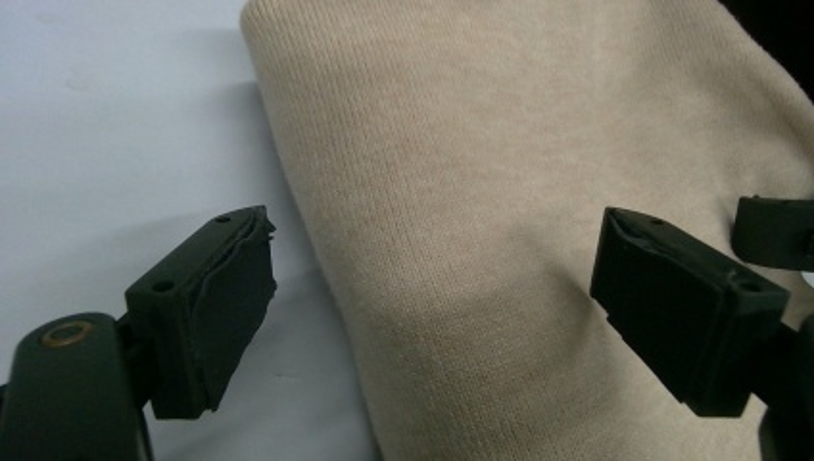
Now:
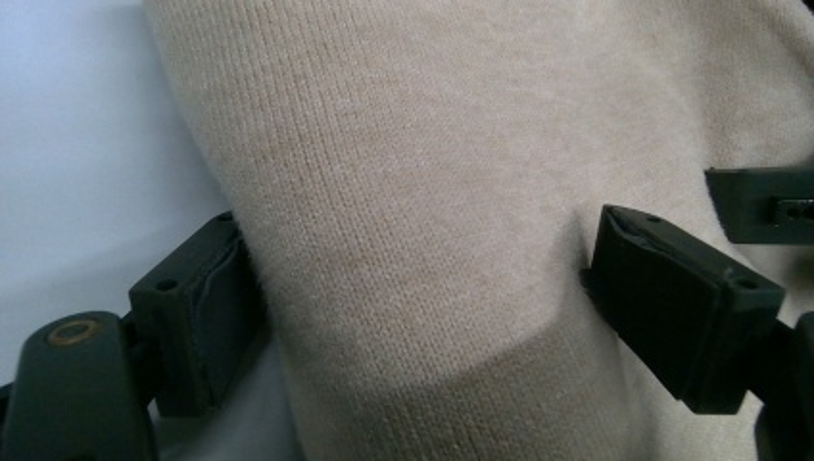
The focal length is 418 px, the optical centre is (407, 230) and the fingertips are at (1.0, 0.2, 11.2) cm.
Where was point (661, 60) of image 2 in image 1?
[676, 118]
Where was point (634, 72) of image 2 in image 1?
[648, 133]
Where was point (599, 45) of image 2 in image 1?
[616, 112]
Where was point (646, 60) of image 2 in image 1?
[661, 119]
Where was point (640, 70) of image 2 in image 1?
[654, 130]
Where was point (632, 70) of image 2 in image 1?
[646, 131]
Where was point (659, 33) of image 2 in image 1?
[673, 95]
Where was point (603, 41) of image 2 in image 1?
[620, 108]
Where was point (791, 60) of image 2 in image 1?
[780, 122]
